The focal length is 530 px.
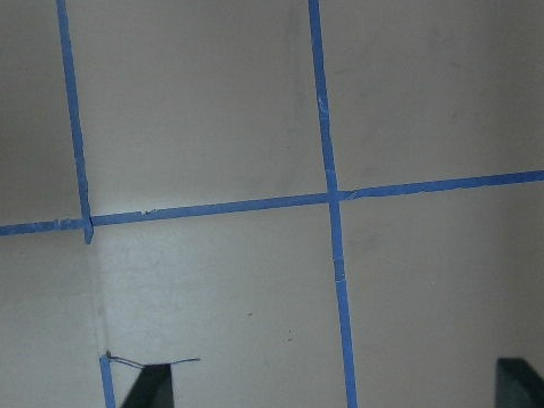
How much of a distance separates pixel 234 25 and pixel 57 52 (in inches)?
6.90

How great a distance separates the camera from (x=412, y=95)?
50.5 cm

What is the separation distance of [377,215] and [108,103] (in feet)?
0.941

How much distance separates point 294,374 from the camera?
1.792 feet

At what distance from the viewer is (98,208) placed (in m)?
0.537

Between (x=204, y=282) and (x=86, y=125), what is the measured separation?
195 mm

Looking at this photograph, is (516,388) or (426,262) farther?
(426,262)

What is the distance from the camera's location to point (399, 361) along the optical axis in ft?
1.766

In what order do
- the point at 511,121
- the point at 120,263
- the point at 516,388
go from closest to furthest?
the point at 516,388
the point at 511,121
the point at 120,263

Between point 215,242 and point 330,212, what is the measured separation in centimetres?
11.9

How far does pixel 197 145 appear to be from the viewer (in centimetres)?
52.4

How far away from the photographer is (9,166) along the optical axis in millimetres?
538

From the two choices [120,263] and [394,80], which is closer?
[394,80]

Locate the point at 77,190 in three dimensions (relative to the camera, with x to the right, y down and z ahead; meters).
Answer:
(-0.194, -0.014, 0.536)

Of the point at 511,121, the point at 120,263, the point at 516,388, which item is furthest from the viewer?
the point at 120,263

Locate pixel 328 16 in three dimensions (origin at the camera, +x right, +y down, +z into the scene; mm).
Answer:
(54, -179, 500)

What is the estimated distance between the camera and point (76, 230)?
0.541 metres

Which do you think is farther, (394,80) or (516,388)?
(394,80)

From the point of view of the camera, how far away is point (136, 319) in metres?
0.549

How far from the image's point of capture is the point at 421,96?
505mm

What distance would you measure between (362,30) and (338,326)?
292mm

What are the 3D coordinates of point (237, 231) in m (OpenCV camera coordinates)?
(-0.035, 0.027, 0.532)

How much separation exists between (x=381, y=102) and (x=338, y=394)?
0.297m
